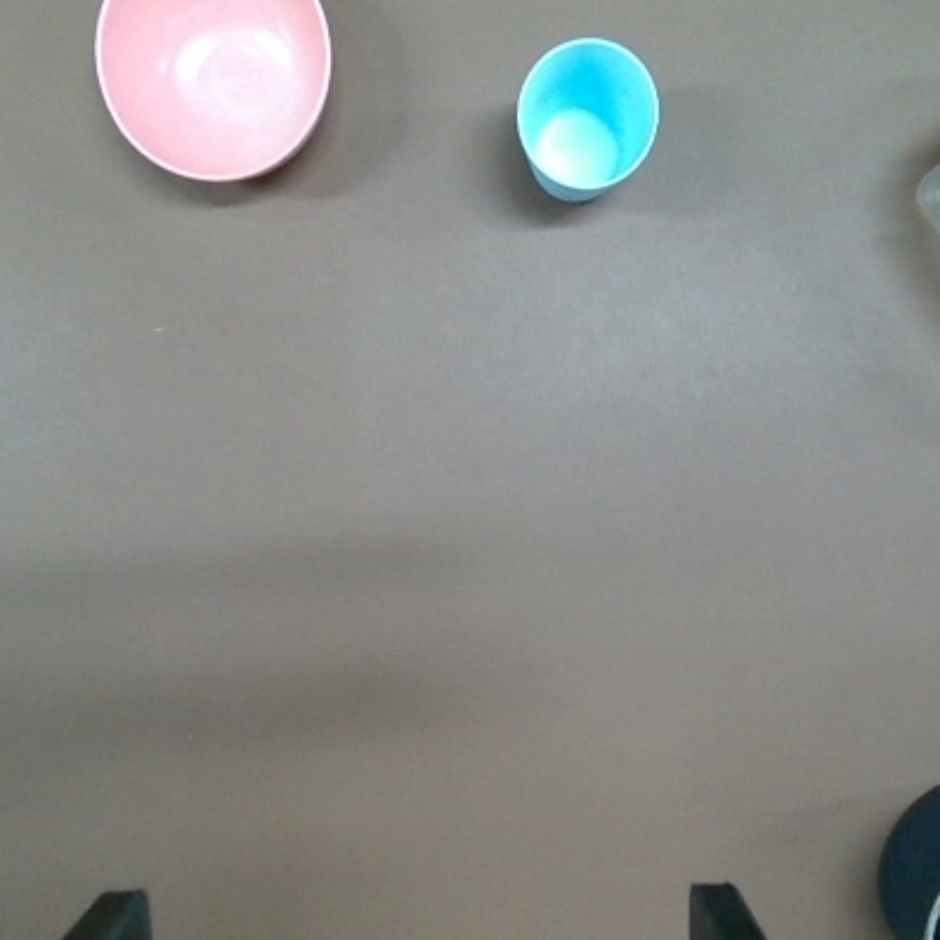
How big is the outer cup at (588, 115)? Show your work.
Physical size: about 8.1 cm
Endpoints: (562, 46), (615, 185)
Size in the image = sqrt((615 - 562)^2 + (185 - 46)^2) = 149 px
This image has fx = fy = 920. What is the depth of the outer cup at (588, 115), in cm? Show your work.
Depth = focal length * physical size / size in the image = 920 * 8.1 / 149 = 50.0 cm
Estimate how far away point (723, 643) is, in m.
0.624
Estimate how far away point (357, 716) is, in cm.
63.3
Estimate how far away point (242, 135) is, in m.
0.551
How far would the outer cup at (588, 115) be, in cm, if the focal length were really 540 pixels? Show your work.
Depth = focal length * physical size / size in the image = 540 * 8.1 / 149 = 29.4 cm
